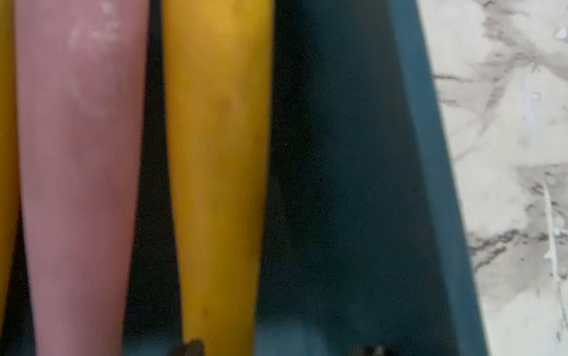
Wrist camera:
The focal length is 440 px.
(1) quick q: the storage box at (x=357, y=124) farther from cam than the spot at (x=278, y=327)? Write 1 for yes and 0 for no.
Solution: 0
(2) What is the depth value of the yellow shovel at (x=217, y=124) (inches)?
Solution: 3.8in
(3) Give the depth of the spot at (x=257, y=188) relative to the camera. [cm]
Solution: 10.5cm
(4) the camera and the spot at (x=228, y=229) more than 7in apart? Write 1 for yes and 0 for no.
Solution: 0
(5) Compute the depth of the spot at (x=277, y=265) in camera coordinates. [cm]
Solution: 13.4cm
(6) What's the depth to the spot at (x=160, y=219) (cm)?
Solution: 12.6cm
